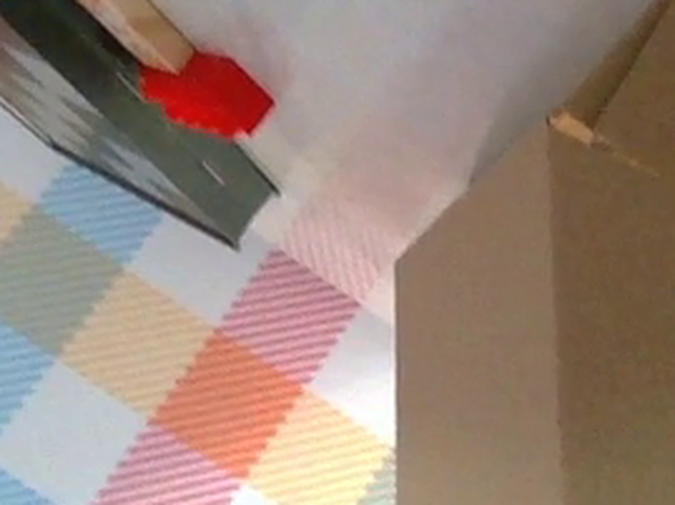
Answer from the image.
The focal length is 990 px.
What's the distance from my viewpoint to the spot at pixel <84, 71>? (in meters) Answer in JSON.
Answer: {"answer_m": 0.448}
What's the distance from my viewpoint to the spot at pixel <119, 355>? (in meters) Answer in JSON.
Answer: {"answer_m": 0.809}
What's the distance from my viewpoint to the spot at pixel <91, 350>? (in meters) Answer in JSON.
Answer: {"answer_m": 0.807}
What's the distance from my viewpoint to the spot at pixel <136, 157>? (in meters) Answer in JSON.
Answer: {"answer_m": 0.515}
